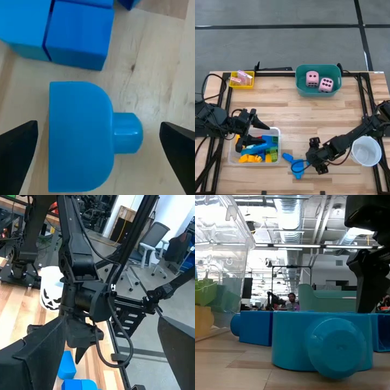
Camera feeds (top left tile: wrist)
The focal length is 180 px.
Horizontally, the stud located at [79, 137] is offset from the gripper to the left.
